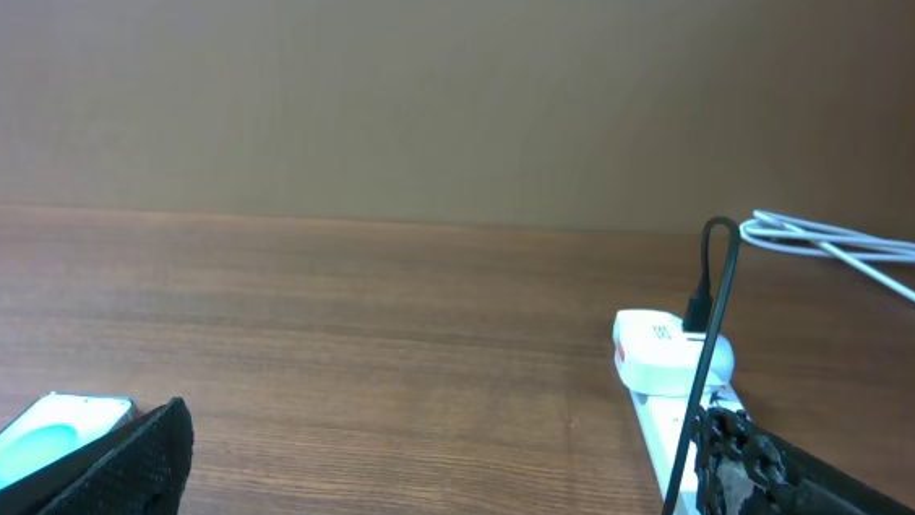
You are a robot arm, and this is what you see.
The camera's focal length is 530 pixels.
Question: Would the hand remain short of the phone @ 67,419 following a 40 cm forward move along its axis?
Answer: No.

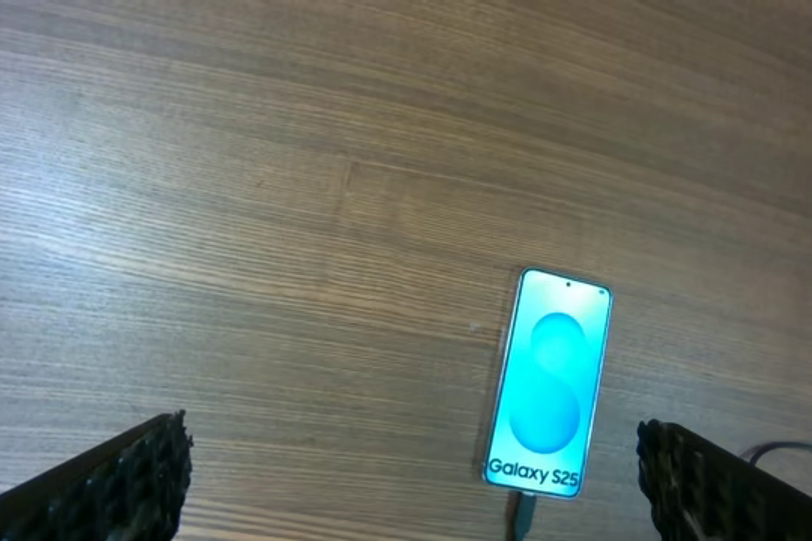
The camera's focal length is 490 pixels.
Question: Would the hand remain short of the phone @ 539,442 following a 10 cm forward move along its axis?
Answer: Yes.

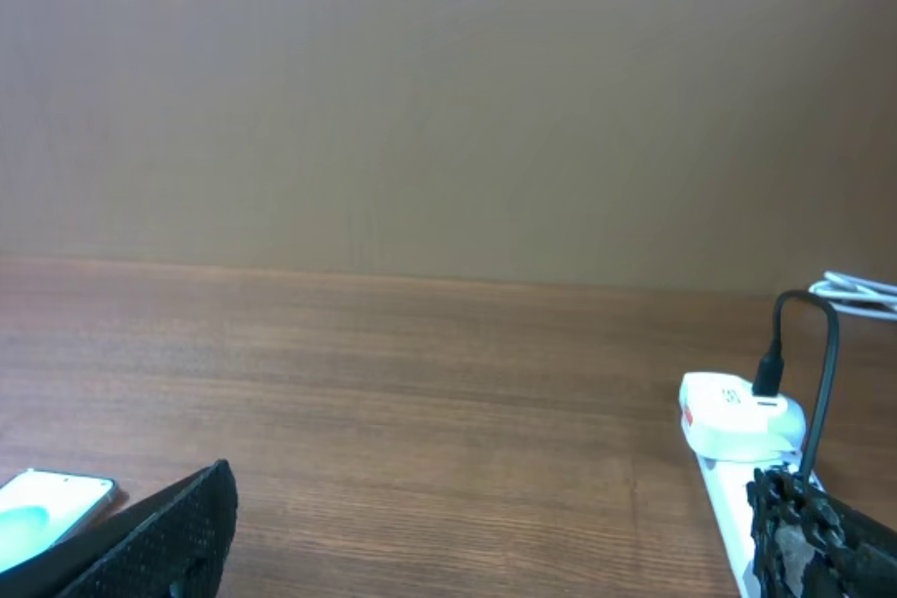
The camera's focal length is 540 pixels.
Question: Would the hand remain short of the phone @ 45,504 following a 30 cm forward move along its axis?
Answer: No.

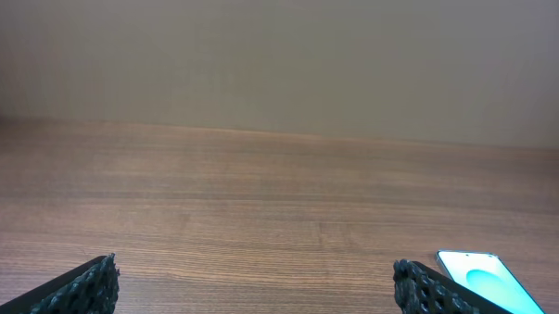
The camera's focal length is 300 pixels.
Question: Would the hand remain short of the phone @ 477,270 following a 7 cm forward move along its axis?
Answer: Yes.

